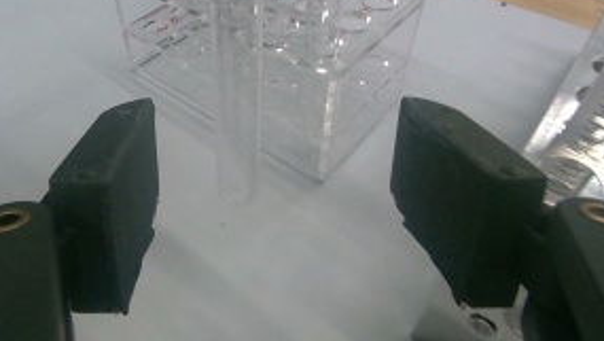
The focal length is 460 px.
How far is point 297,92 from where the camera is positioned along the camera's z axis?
218 millimetres

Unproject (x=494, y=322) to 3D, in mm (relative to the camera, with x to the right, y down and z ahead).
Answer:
(60, 48, 158)

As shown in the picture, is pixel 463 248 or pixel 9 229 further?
pixel 463 248

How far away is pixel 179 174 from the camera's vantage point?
0.784ft

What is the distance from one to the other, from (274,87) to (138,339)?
131 millimetres

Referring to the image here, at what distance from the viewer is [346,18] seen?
21.7 cm

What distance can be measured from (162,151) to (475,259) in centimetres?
19.9

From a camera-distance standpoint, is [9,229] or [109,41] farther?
[109,41]

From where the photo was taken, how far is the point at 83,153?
77 mm

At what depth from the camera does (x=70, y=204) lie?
0.070 meters

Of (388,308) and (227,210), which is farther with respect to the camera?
(227,210)

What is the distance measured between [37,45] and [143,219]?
284 millimetres

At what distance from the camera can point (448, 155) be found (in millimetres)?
85

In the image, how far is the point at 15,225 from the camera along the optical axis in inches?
2.54

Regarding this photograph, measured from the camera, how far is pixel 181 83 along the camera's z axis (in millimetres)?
284

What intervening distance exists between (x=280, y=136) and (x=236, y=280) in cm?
8.4

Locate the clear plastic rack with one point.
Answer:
[272,75]

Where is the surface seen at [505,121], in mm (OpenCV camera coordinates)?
(115, -29, 279)
